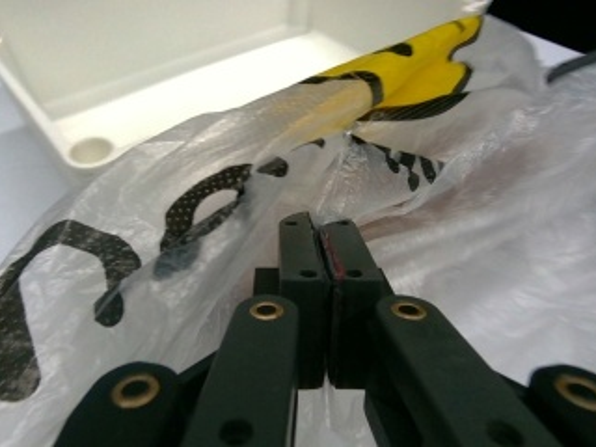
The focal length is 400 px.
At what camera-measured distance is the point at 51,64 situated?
27.6 cm

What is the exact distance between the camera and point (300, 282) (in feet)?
0.259

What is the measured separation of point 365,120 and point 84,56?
0.249 meters

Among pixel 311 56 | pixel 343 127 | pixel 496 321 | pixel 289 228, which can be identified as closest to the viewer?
pixel 289 228

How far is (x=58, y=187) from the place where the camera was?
241 mm

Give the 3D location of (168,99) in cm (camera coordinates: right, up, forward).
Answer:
(-10.1, 9.7, 30.8)

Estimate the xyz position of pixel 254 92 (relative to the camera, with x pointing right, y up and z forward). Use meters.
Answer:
(-0.036, 0.106, 0.323)

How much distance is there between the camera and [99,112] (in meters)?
0.289

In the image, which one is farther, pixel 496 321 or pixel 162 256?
pixel 496 321

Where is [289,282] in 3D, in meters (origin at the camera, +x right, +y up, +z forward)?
(-0.002, -0.011, 0.079)

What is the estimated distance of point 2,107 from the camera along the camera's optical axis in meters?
0.286

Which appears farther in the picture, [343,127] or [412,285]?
[412,285]

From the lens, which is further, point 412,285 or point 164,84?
point 164,84

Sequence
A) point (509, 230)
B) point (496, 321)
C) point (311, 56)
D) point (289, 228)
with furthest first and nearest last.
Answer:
point (311, 56) → point (509, 230) → point (496, 321) → point (289, 228)

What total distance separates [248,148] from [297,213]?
26 millimetres

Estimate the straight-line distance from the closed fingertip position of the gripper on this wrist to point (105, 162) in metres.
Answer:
0.080

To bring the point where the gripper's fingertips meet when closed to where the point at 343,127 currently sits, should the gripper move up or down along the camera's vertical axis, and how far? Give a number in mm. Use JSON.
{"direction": "up", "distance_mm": 40}

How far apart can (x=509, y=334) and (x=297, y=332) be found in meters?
0.176

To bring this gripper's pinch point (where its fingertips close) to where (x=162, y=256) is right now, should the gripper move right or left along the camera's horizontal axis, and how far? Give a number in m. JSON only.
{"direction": "left", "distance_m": 0.044}

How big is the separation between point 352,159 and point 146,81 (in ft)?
0.820

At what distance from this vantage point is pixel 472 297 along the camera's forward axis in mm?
216

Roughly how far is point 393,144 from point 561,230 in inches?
6.25

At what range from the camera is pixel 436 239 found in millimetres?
230

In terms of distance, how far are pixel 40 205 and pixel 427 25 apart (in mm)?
297

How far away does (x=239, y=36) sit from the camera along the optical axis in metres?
0.370

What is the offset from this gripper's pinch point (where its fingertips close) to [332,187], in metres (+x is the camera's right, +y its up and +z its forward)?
(0.008, 0.019, 0.022)

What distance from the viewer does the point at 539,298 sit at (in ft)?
0.716
